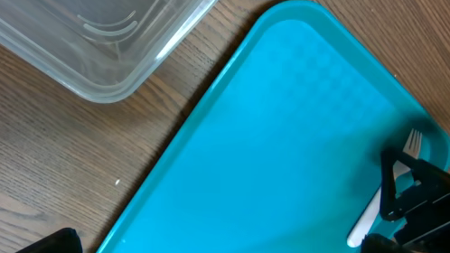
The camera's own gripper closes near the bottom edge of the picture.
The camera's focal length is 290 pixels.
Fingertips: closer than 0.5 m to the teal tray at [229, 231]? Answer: yes
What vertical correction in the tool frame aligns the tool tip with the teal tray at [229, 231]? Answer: 0.158 m down
